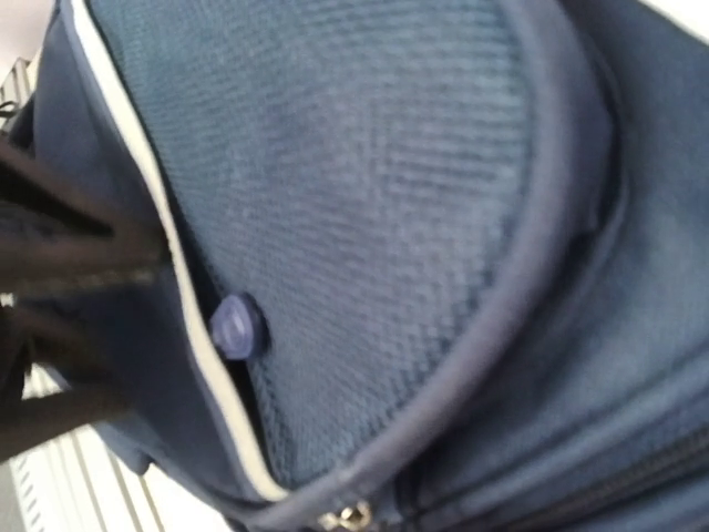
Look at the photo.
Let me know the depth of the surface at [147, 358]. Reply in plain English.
The range from the camera to the surface at [147, 358] is 18.2 cm.
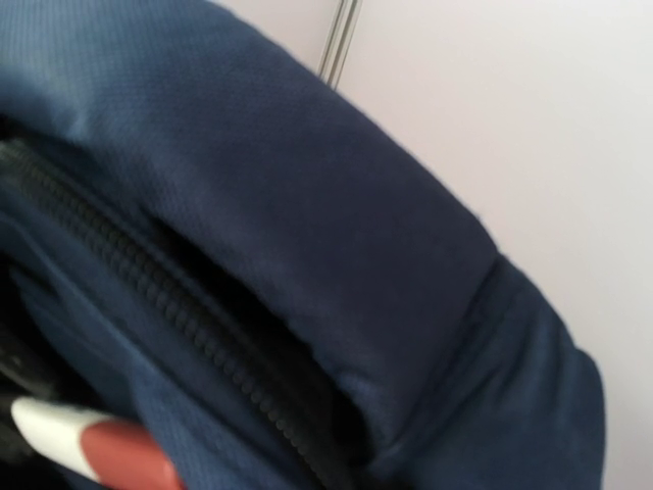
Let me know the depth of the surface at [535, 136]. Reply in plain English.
The range from the camera to the surface at [535, 136] is 55.9 cm.
